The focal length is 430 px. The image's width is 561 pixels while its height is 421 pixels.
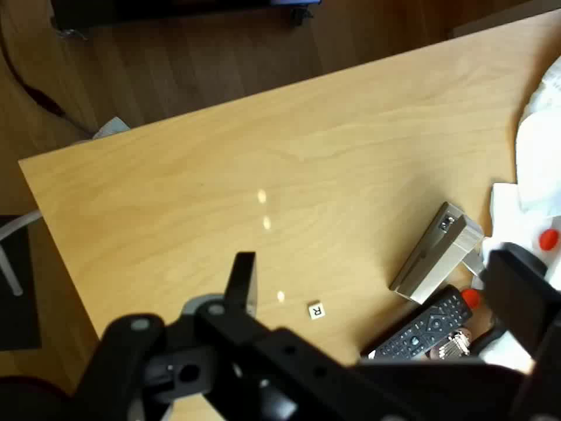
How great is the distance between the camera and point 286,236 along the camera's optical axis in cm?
53.7

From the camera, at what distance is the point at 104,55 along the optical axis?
3.784ft

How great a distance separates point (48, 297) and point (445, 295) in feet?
3.724

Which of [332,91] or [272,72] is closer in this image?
[332,91]

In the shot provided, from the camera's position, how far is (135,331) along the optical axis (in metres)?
0.104

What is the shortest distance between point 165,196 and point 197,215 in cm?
4.3

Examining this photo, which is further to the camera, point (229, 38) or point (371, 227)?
point (229, 38)

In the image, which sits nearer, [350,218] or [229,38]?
[350,218]

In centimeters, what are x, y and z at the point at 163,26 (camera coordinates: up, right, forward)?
(49.5, -31.4, 116.3)

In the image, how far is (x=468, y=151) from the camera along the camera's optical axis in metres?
0.559

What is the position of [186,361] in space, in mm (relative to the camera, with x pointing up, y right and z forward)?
(-40, -24, 112)

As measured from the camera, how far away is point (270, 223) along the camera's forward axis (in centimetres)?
53.0

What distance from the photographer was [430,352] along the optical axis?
1.969ft

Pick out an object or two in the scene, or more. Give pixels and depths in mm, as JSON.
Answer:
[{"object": "table", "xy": [179, 175], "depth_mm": 500}, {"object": "remote", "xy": [421, 328], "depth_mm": 571}, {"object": "red disc", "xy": [471, 297], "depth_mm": 603}]

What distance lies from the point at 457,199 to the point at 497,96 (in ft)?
0.460

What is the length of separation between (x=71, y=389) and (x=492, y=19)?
5.218 ft

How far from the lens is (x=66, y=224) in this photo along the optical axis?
491 millimetres

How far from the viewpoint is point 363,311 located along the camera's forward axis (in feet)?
1.898
